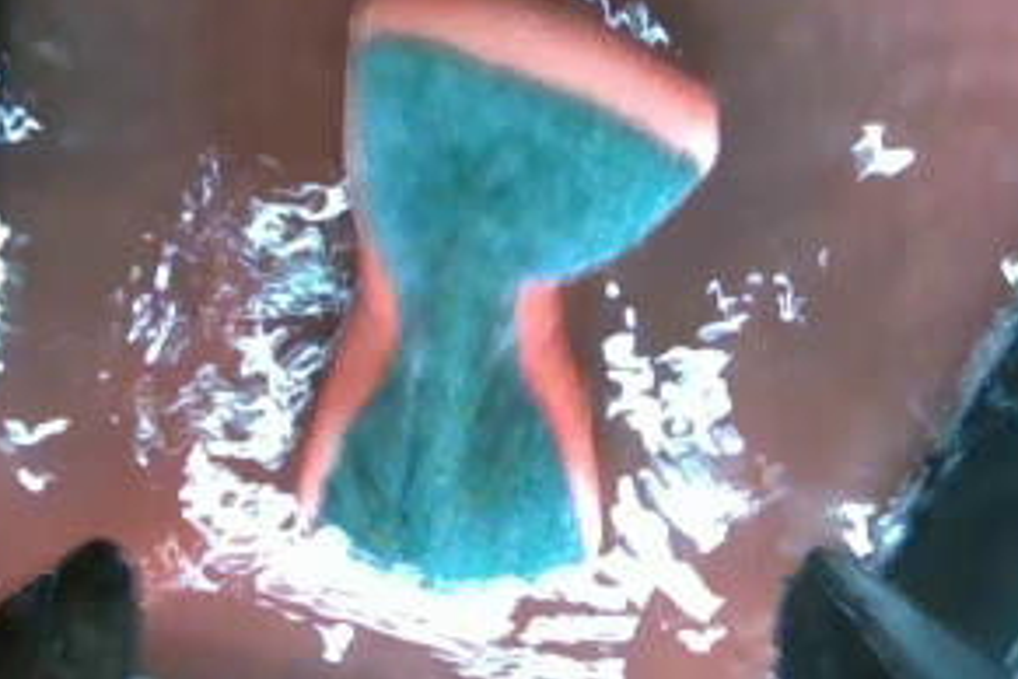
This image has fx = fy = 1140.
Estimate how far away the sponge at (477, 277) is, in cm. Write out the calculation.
True size ~ 9.0 cm
Opposite edges: (391, 564), (560, 5)
Size in the image = sqrt((560 - 391)**2 + (564 - 5)**2) = 584 px
Distance from the camera = focal length * true size / size in the image = 1140 * 9.0 / 584 = 17.6 cm
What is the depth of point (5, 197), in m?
0.19
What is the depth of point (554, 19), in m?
0.16
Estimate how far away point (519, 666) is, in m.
0.22
